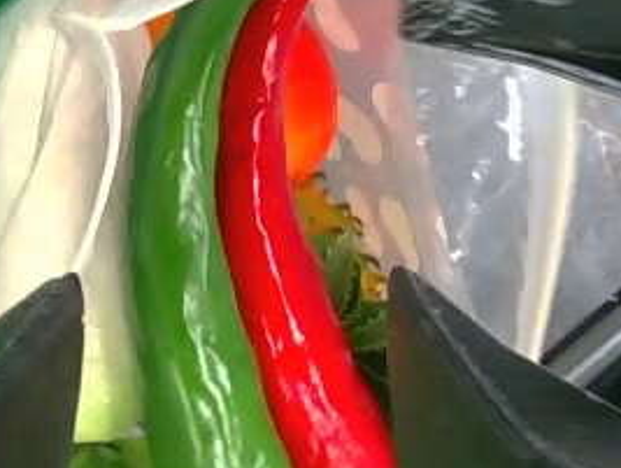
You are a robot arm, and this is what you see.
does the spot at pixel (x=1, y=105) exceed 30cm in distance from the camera no
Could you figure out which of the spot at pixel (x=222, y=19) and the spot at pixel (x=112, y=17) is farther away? the spot at pixel (x=222, y=19)
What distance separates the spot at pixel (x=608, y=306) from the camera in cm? about 51.2cm
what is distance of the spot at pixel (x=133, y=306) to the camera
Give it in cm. about 21.5cm
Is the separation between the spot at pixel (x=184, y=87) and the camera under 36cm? yes
